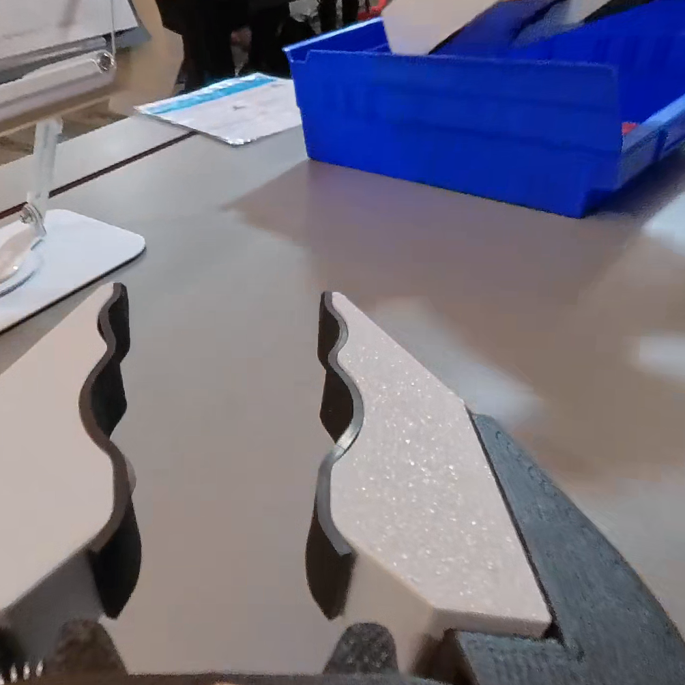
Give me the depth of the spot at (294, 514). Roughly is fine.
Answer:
9 inches
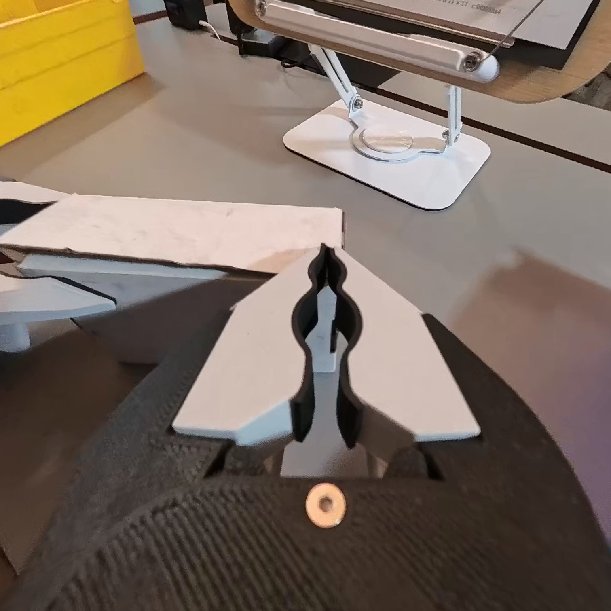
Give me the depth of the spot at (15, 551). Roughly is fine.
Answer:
8 inches
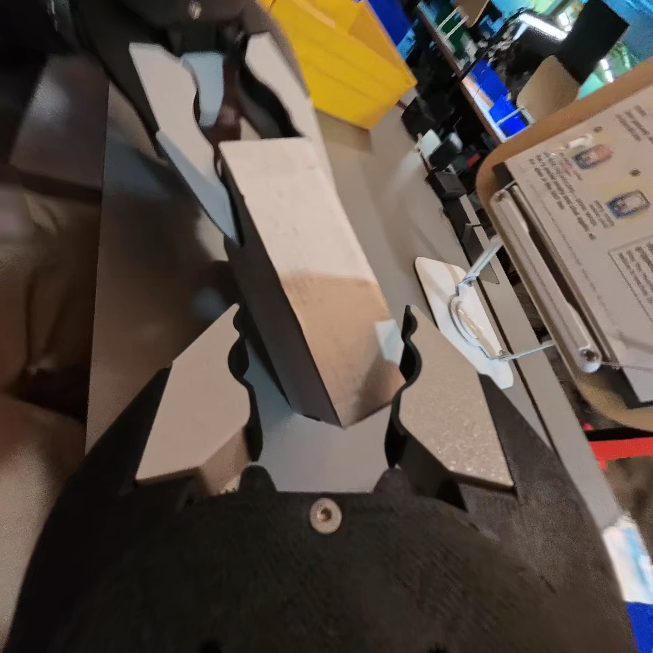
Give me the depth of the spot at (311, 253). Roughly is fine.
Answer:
5 inches
